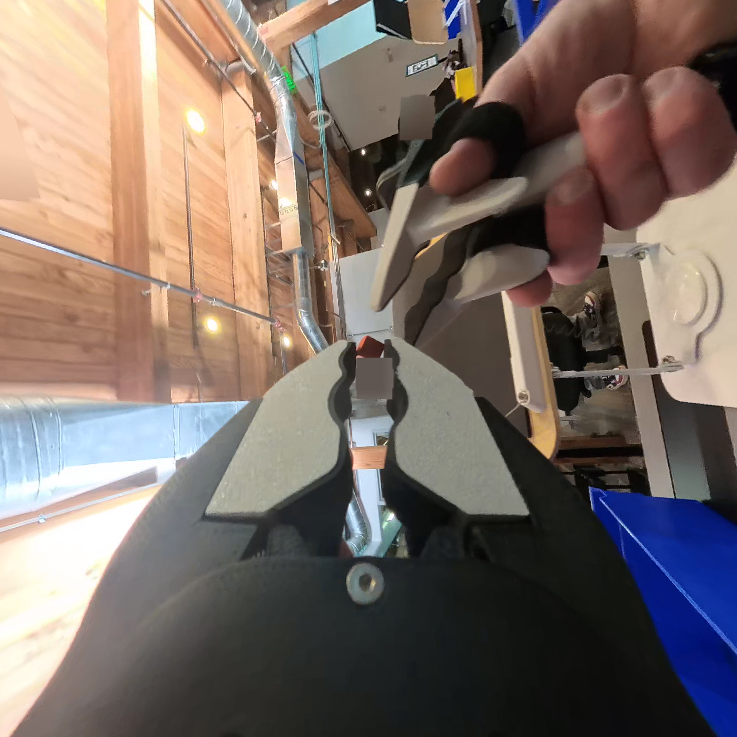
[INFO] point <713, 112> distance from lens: 0.4 feet
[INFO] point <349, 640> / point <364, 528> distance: 13.6 feet
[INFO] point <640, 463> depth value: 6.9 feet
